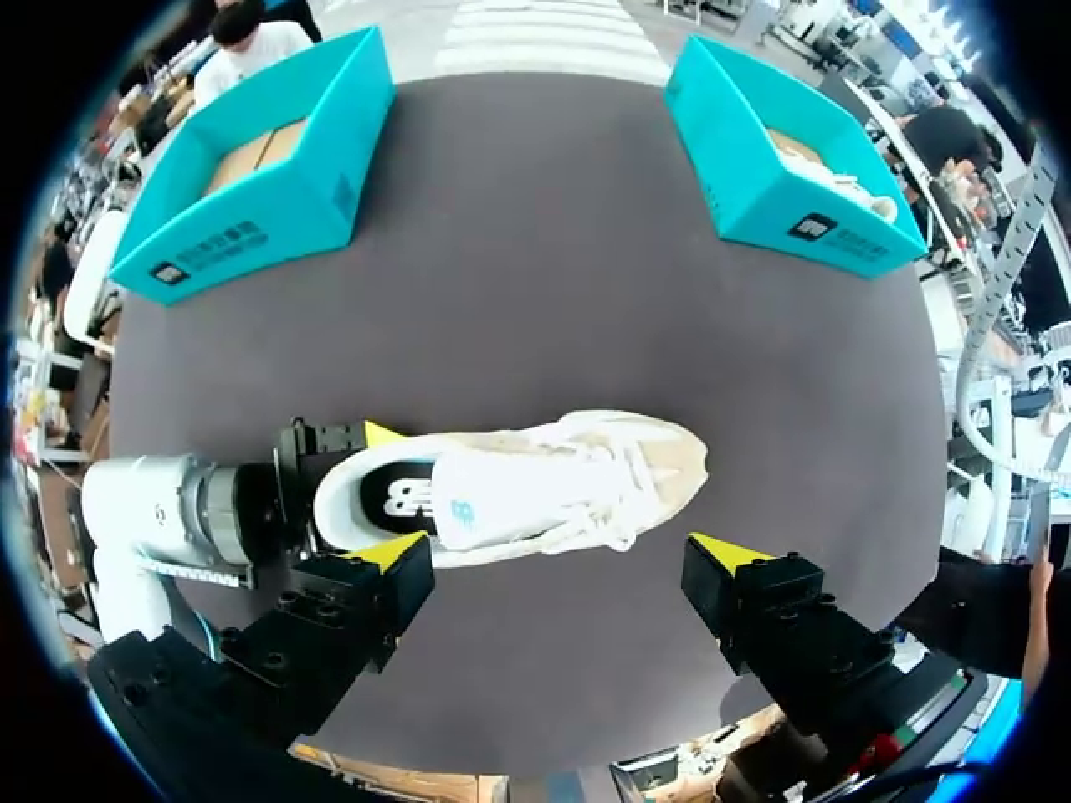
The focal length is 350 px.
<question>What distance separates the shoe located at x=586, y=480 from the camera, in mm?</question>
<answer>Close to 217 millimeters.</answer>
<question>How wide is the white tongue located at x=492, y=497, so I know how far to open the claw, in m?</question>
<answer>Close to 0.052 meters.</answer>
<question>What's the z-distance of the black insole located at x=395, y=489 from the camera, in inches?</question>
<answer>Estimated at 9.5 inches.</answer>
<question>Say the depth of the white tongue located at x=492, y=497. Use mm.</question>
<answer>It's 208 millimeters away.</answer>
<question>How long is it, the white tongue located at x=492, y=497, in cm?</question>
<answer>I'd put the white tongue located at x=492, y=497 at 10.0 centimeters.</answer>
